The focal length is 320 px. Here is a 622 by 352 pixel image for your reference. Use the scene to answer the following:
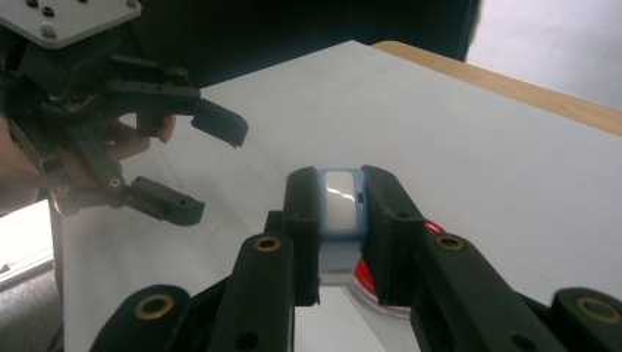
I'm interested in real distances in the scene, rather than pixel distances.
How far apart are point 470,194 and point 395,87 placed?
21.7 centimetres

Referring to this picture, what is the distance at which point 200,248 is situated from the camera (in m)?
0.258

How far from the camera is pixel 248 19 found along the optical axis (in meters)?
1.069

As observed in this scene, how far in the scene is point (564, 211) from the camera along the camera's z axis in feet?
0.828

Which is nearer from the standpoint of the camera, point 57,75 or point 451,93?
point 57,75

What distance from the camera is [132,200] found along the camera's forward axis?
0.573ft

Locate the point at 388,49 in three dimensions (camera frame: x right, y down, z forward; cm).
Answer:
(14.8, -24.0, 59.7)

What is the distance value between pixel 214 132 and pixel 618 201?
32.3cm

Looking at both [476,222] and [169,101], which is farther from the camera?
[476,222]

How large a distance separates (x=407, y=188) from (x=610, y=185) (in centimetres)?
16.9

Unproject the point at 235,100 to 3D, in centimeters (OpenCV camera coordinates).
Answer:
(-10.5, -10.8, 44.9)

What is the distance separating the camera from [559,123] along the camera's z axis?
0.342m

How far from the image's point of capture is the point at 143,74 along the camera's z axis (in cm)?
21.6

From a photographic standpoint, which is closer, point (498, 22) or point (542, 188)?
point (542, 188)

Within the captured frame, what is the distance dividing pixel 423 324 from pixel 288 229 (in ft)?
0.120

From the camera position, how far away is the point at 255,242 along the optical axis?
71 mm

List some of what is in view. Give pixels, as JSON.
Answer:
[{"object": "red dish", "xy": [366, 276]}]

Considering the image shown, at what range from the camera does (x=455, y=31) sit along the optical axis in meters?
1.403
